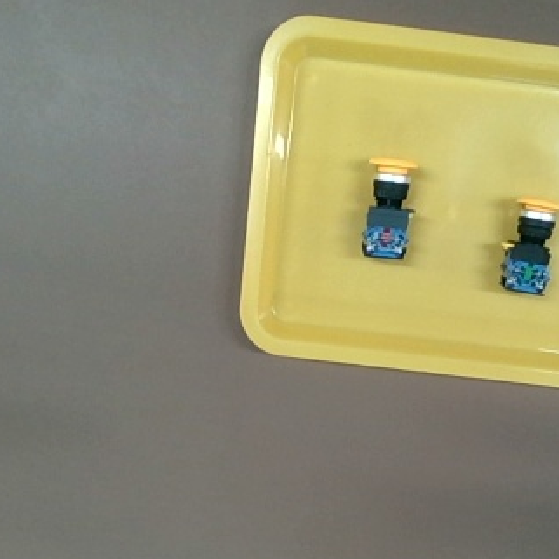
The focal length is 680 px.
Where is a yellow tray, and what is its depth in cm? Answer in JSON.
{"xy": [504, 121], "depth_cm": 55.0}
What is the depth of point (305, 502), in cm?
61.5
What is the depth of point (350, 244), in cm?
57.0
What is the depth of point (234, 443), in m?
0.60
